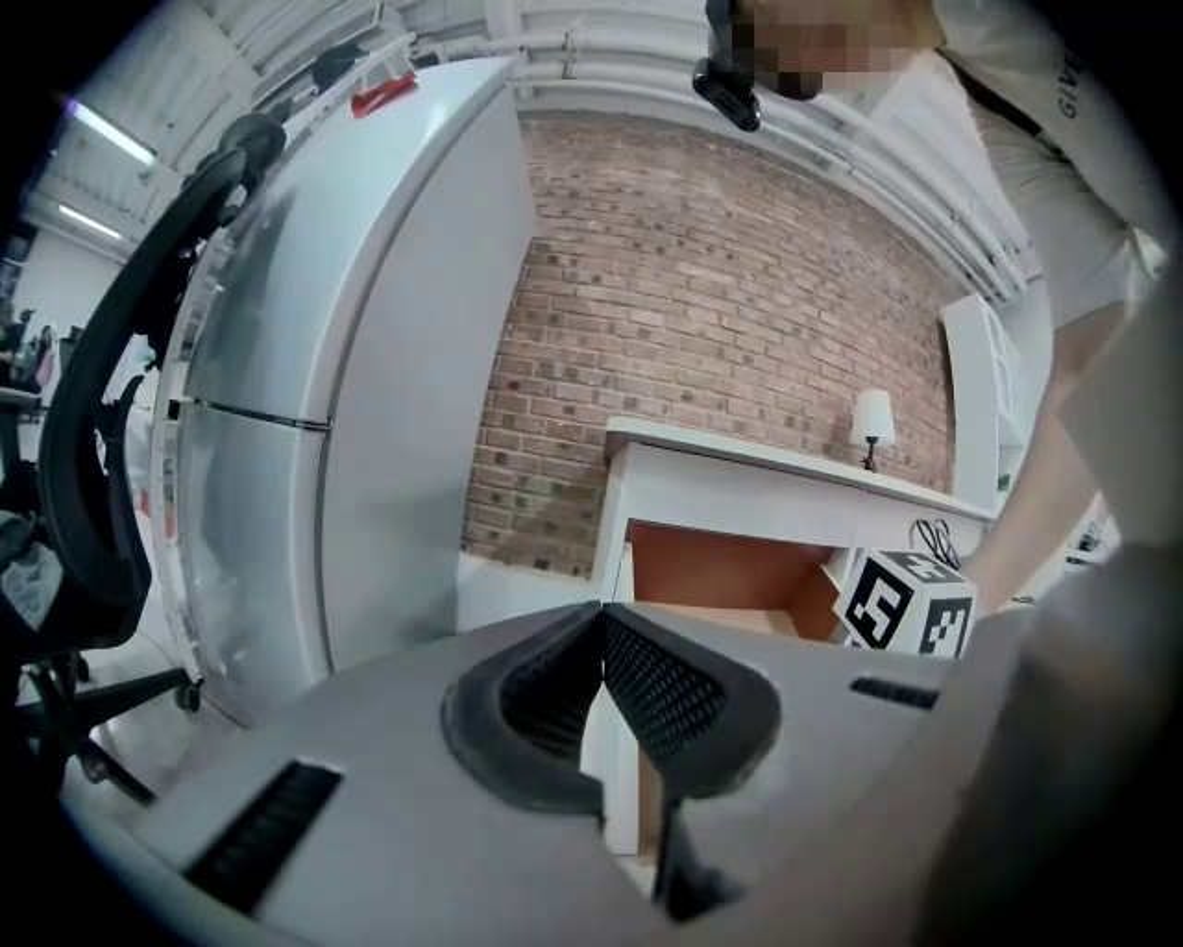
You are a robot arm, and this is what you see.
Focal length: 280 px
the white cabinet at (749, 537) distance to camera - 29.0 centimetres
